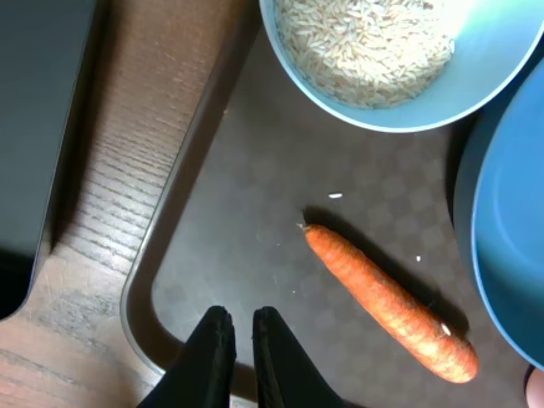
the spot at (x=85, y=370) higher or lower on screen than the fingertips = Lower.
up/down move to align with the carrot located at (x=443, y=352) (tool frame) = Down 10.5 cm.
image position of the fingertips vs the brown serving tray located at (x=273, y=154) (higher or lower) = Lower.
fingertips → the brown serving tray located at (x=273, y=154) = 13.2 cm.
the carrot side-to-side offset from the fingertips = Right 11.2 cm.
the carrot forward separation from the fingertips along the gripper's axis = 8.5 cm.
